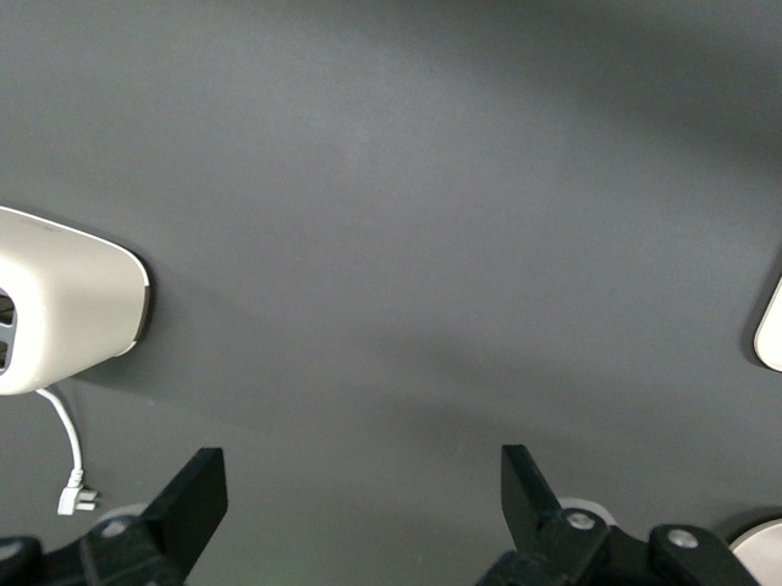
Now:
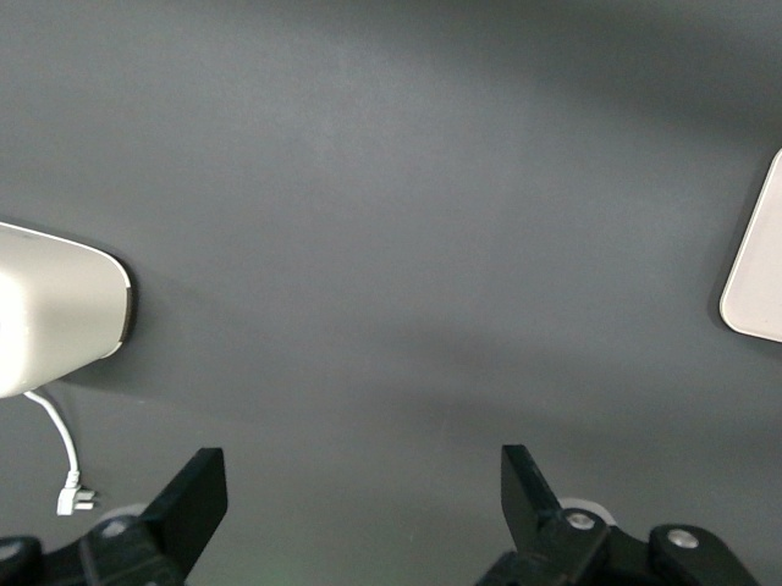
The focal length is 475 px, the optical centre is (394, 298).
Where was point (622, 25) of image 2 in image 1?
[671, 47]
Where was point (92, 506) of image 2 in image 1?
[93, 506]
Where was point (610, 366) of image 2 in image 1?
[636, 395]
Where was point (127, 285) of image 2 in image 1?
[146, 283]
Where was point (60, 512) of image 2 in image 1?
[61, 511]
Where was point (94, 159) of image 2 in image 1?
[121, 152]
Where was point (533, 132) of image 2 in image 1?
[572, 151]
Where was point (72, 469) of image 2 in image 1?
[76, 468]
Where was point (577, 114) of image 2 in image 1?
[619, 135]
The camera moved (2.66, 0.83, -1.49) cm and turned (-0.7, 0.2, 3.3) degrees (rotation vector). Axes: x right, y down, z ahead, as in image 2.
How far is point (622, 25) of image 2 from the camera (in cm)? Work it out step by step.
Match in image 1: (671, 47)
Lens distortion: small
Corrected for the turn = (671, 47) rotated by (0.7, -0.2, -3.3) degrees = (656, 24)
Shift in x = 656 - 622 = 34 px
Pixels from centre = 656 - 394 = 262 px
Depth = (focal length × move right - pixels from centre × move ahead) / shift = (475 × 2.66 - 262 × (-1.49)) / 34 = (1263.5 - (-390.38)) / 34 = 1653.88 / 34 = 48.6 cm
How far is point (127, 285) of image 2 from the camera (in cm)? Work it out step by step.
Match in image 1: (146, 283)
Lens distortion: small
Corrected for the turn = (146, 283) rotated by (0.7, -0.2, -3.3) degrees = (143, 292)
Shift in x = 143 - 127 = 16 px
Pixels from centre = 143 - 394 = -251 px
Depth = (focal length × move right - pixels from centre × move ahead) / shift = (475 × 2.66 - (-251) × (-1.49)) / 16 = (1263.5 - 373.99) / 16 = 889.51 / 16 = 55.6 cm
